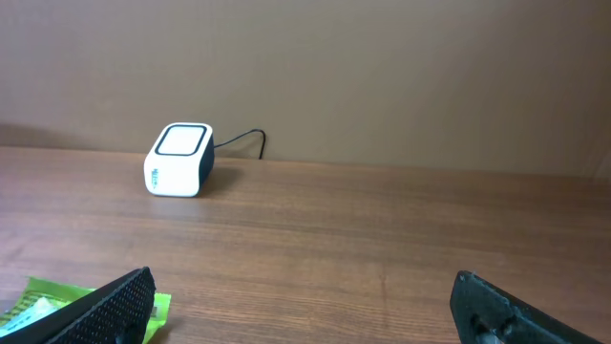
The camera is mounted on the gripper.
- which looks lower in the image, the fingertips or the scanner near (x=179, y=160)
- The fingertips.
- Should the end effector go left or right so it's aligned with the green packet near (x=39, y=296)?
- Left.
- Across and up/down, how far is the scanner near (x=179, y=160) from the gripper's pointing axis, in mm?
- Left by 195 millimeters, down by 113 millimeters.
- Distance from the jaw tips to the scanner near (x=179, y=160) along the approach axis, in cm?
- 37.2 centimeters.
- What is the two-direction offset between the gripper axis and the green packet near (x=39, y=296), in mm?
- Left by 241 millimeters, down by 150 millimeters.
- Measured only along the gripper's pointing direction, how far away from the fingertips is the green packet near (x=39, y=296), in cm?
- 13.4 centimeters.
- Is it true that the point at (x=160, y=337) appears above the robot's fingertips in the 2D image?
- No.
